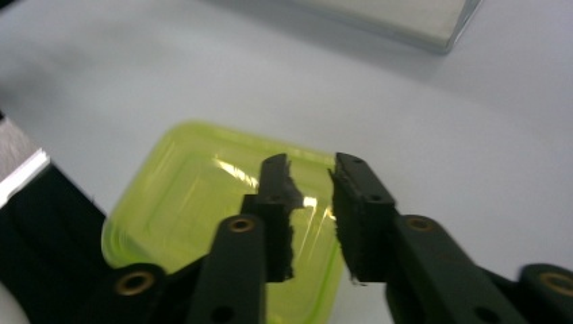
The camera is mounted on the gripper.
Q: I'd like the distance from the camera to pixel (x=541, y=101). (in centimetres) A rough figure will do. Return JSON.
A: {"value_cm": 24}
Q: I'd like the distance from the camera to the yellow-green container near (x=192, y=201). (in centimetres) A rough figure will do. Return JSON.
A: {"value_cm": 25}
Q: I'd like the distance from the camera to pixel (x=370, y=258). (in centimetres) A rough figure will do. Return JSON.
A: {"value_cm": 8}
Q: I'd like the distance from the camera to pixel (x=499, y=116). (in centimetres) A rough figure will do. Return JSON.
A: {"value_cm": 24}
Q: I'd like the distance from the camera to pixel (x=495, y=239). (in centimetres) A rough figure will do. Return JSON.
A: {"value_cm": 20}
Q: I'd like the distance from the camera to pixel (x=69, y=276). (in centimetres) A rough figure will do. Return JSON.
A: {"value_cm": 25}
